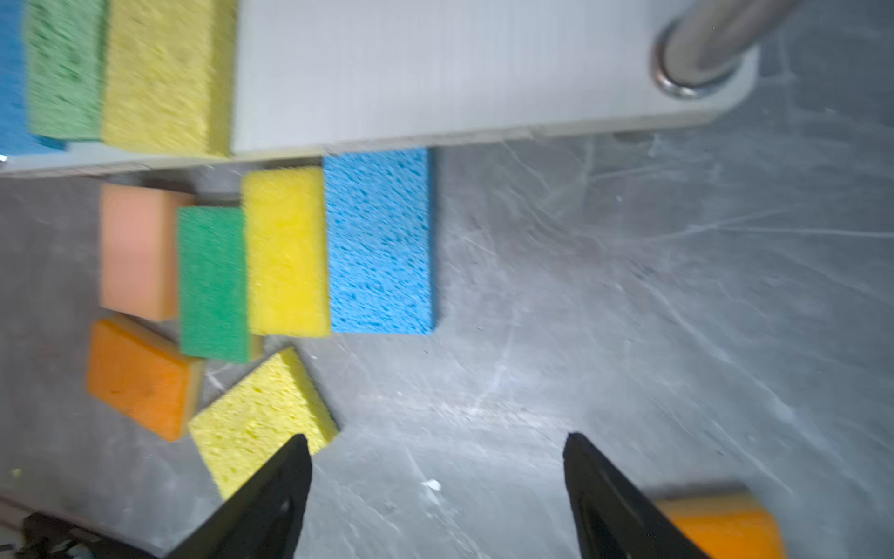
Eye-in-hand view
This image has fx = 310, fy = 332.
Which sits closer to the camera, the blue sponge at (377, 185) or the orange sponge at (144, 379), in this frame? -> blue sponge
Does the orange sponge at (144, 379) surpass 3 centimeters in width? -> Yes
